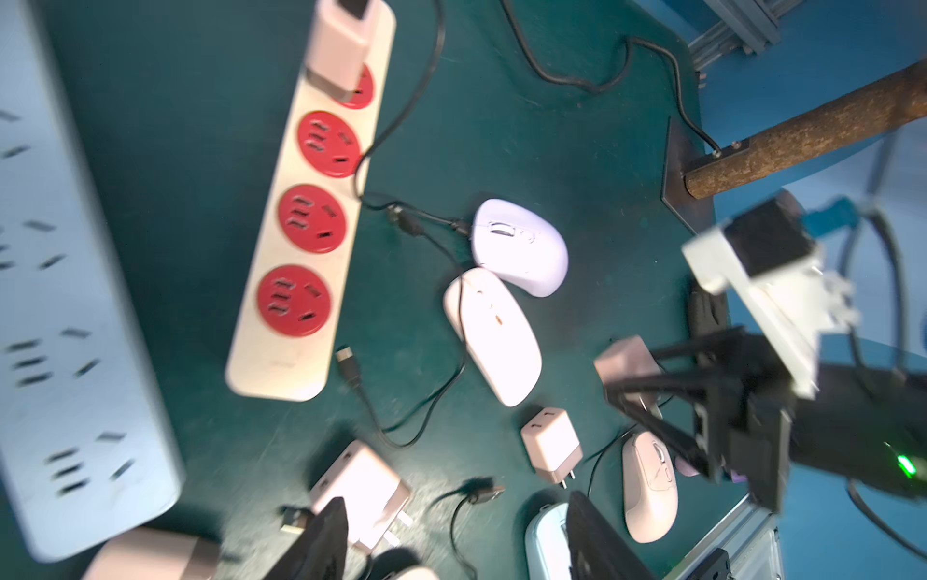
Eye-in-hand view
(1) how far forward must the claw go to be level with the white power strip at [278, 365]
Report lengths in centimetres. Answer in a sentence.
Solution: Along where the gripper points, the separation between its tips and the white power strip at [278, 365] is 7.6 cm.
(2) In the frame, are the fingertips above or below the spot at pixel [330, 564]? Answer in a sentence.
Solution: In the frame, the fingertips are above the spot at pixel [330, 564].
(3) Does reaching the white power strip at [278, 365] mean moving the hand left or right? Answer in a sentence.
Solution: Compared with the jaws, the white power strip at [278, 365] is off to the left.
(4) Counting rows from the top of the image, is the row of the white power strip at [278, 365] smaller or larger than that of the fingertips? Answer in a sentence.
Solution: The row number is smaller for the white power strip at [278, 365].
